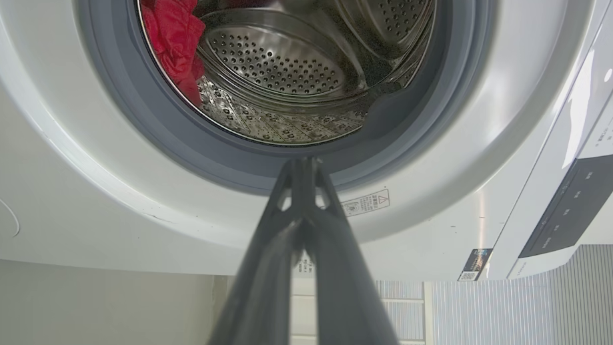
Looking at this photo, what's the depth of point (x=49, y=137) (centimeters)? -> Maybe 32.0 cm.
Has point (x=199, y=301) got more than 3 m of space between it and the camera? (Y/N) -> N.
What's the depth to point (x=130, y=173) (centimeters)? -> Maybe 36.9 cm.
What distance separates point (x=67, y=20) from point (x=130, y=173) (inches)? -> Best guess: 6.6 in.
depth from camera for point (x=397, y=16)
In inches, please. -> I'd estimate 23.6 in.
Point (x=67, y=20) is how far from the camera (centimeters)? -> Roughly 26.8 cm.
